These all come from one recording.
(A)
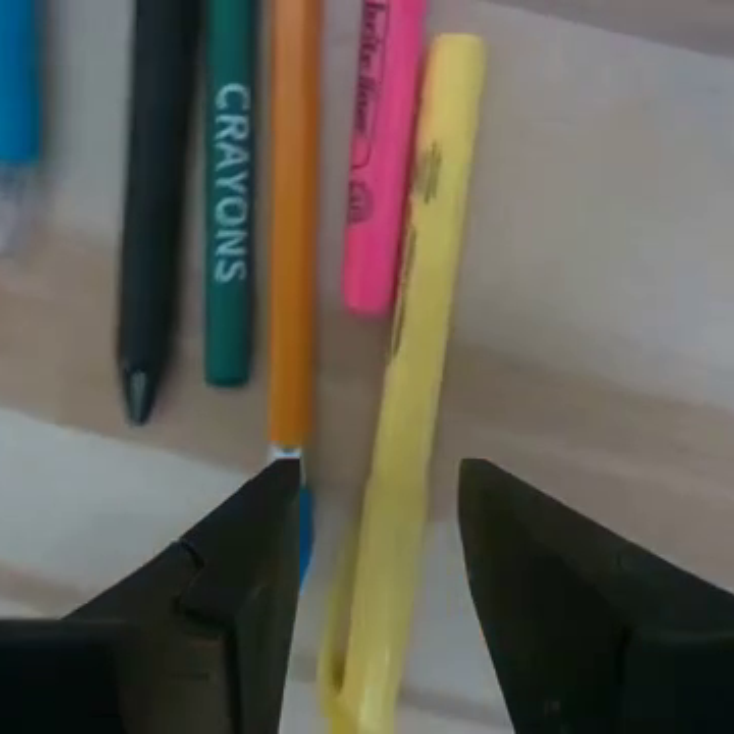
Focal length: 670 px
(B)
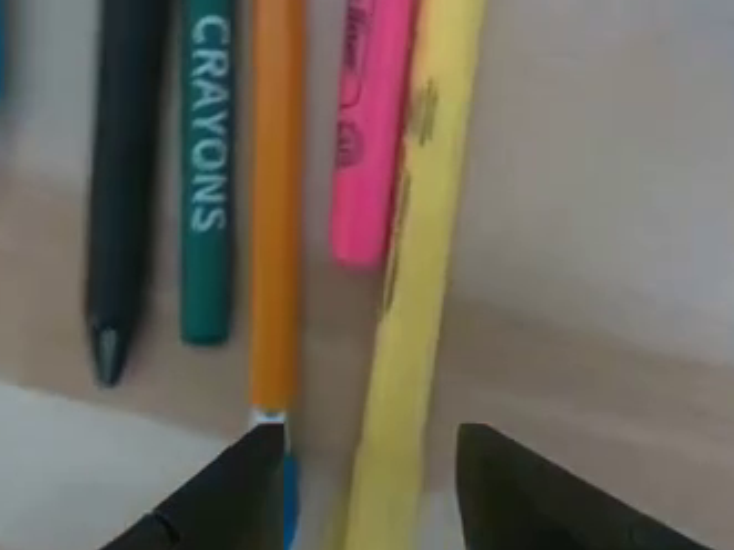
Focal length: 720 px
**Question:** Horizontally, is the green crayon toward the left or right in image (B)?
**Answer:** left

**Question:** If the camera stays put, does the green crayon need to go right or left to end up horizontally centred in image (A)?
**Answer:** right

